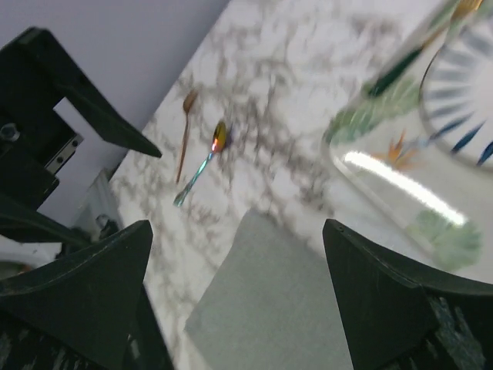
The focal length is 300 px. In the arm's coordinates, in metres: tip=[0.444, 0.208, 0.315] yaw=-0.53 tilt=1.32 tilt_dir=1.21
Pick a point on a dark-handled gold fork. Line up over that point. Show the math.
Dark-handled gold fork: at (401, 65)
Where the gripper would land: (372, 276)
Offset right in the picture ≈ 0.087 m
Offset up in the picture ≈ 0.267 m
Picture right, in the arm's axes = (cos(yaw), sin(yaw)) = (cos(-0.53), sin(-0.53)) = (0.863, -0.506)
Picture up, in the arm's axes = (-sin(yaw), cos(yaw)) = (0.506, 0.863)
Move = offset right · picture right + offset up · picture up = 0.087 · (0.863, -0.506) + 0.267 · (0.506, 0.863) = (0.210, 0.186) m
Target = tip + move = (0.444, 0.208) + (0.210, 0.186) = (0.654, 0.394) m
Length of the move = √(0.210² + 0.186²) = 0.281 m
Lined up before the move (within 0.02 m)? 0.281 ≥ 0.02, so no
